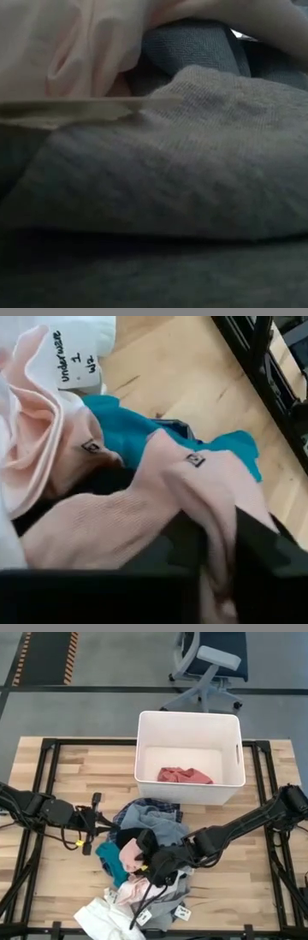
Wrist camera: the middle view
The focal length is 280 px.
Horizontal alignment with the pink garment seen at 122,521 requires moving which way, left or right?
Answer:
left
